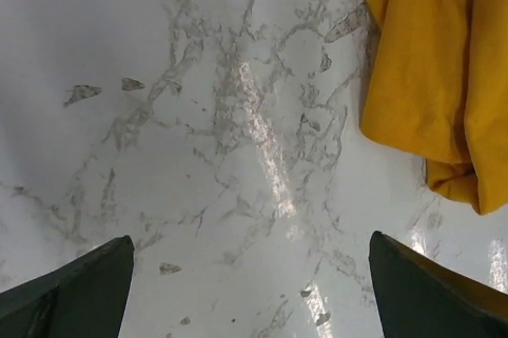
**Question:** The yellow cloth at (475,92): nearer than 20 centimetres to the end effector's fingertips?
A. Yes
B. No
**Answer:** A

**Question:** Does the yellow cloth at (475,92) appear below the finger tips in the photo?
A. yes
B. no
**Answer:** B

